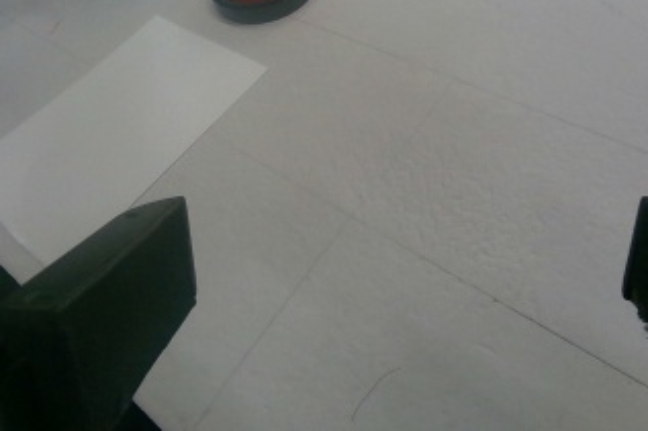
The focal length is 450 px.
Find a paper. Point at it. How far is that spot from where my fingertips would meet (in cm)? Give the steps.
Where the fingertips would meet: at (402, 211), depth: about 11.2 cm
Paper: at (66, 172), depth: about 23.3 cm
Ahead = object depth - fingertip depth = 23.3 - 11.2 = 12.1 cm
Right of the fingertips: about -16.7 cm
Down from the fingertips: about -1.3 cm
Straight-line distance = sqrt(ahead^2 + right^2 + down^2) = sqrt(12.1^2 + (-16.7)^2 + (-1.3)^2) = 20.7 cm
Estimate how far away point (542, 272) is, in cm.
17.2
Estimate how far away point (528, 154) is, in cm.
19.9
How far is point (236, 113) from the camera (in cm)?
23.7
